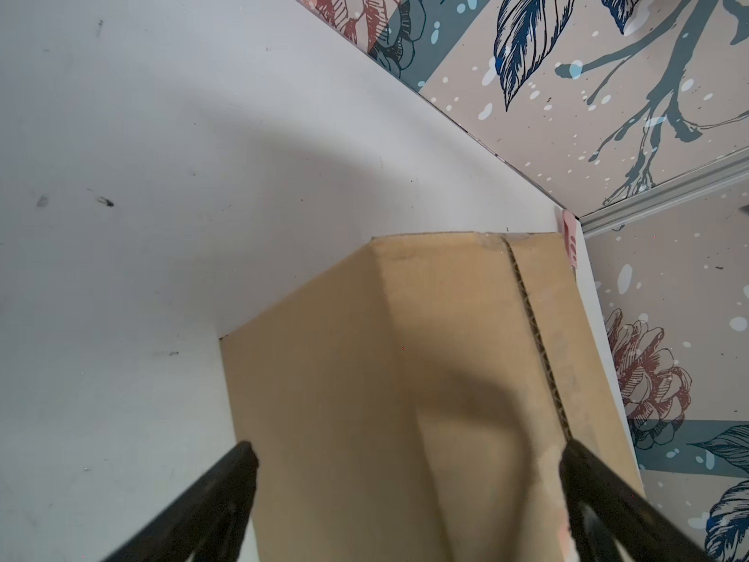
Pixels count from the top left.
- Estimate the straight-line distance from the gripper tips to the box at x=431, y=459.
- 1.3 centimeters
